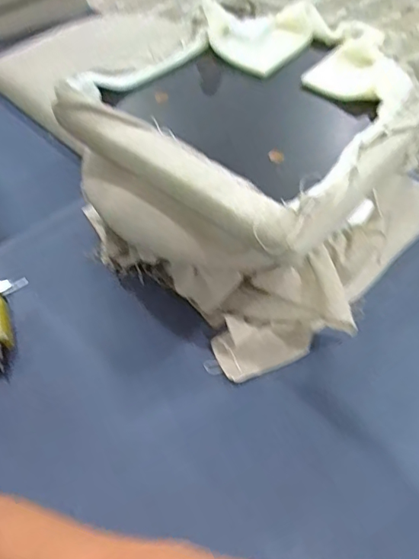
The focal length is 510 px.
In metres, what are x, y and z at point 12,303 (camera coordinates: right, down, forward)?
(-0.342, 0.042, 0.874)

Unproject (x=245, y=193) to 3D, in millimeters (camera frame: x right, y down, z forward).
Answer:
(46, -108, 660)

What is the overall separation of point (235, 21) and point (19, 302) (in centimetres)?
58.5

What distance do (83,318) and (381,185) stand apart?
0.537m

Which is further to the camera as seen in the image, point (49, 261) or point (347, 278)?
point (49, 261)

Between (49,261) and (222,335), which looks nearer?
(222,335)

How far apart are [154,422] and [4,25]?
1.136 metres

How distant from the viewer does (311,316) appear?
0.849m

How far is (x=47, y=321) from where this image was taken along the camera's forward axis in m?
0.865

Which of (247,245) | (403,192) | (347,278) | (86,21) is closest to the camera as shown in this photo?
(247,245)

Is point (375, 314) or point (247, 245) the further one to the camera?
point (375, 314)

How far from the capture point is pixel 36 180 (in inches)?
48.83

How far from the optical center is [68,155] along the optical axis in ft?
3.878

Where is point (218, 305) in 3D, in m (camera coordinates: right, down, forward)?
(0.013, 0.042, 0.801)

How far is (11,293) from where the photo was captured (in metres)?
0.881

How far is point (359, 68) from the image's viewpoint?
80.2 cm

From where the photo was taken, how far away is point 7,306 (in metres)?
0.870

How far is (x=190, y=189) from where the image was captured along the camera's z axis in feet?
2.258

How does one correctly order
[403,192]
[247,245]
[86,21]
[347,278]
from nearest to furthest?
[247,245] < [347,278] < [403,192] < [86,21]

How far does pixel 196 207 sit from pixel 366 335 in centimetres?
34.5

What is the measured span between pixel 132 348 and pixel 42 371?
14.5 cm

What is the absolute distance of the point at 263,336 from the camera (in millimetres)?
806

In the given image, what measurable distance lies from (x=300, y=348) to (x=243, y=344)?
0.310 ft
